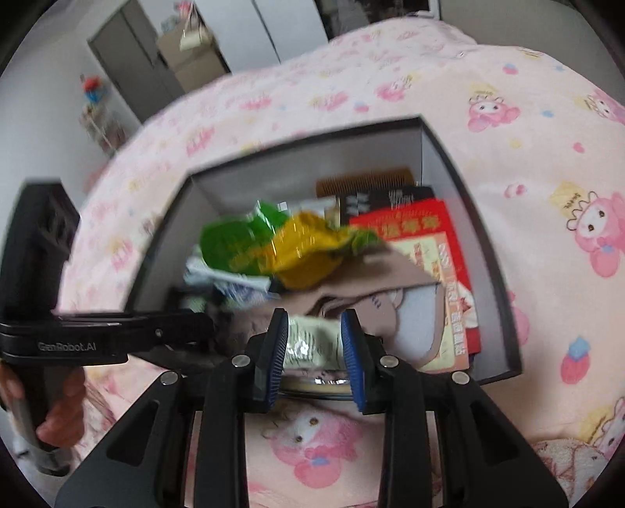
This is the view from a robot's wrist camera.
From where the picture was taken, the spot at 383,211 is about twenty-two centimetres away.
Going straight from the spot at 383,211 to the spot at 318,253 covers ten centimetres.
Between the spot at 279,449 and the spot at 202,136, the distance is sixty-one centimetres.
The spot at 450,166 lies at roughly fifteen centimetres from the camera.
